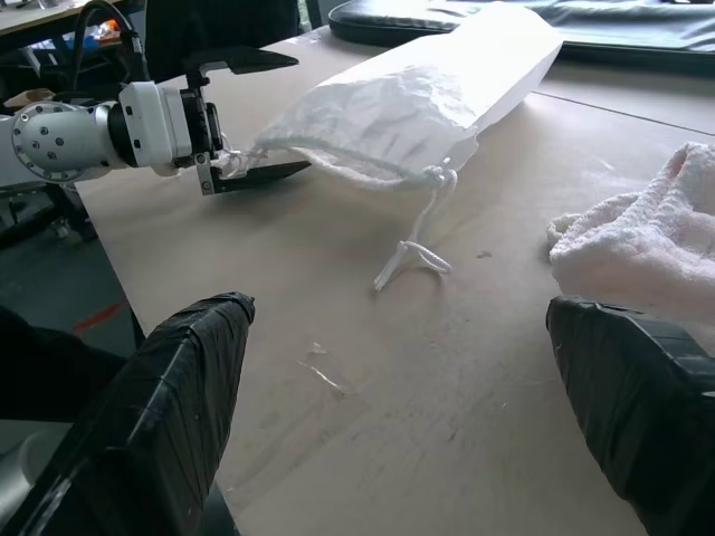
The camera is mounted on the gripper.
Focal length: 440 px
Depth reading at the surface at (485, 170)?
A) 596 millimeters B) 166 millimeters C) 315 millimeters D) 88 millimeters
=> C)
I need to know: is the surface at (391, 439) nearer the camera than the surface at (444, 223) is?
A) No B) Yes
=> B)
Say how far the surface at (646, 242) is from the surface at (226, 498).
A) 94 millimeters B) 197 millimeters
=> B)
